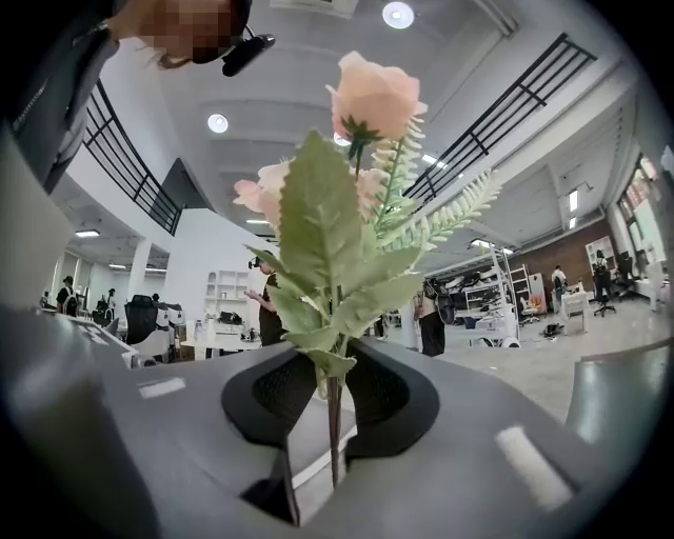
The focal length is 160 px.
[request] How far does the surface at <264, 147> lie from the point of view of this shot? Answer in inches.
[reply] around 177.7 inches
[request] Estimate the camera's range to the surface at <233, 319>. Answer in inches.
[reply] around 108.0 inches
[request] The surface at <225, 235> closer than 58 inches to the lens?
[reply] no
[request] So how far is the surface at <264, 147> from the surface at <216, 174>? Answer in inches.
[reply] around 84.0 inches
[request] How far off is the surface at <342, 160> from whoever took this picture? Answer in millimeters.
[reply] around 73 millimeters
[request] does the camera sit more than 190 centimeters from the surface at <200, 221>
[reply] yes
